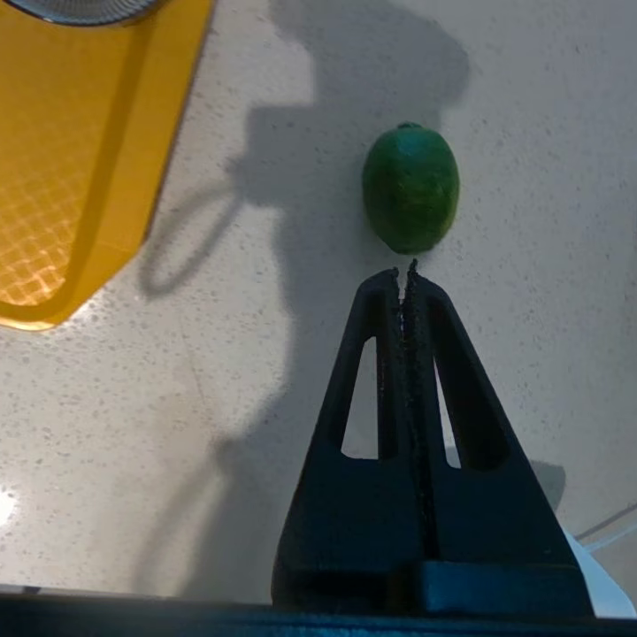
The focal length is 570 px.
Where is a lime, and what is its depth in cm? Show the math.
Pixel: (411, 188)
Edges: (362, 188), (459, 188)
Span in the image = 459 − 362 = 97 px
Physical span ≈ 6.2 cm
Distance from the camera = focal length × physical span / span in the image = 570 × 6.2 / 97 = 36.4 cm
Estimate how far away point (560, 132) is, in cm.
44.3
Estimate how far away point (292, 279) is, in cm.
40.6
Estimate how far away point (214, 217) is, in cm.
38.0
